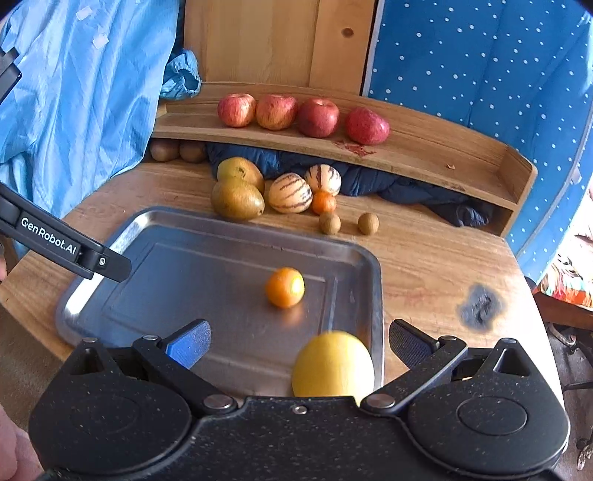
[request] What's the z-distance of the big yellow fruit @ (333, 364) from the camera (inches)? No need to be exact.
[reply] 6 in
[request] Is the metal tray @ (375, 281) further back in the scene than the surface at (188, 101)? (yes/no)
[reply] no
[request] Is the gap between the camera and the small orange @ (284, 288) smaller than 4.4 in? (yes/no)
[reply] no
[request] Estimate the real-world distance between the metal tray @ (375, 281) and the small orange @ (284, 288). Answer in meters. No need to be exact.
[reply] 0.09 m
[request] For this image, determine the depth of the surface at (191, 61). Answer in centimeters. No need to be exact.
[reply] 37 cm
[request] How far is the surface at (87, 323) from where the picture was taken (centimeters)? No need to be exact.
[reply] 20 cm
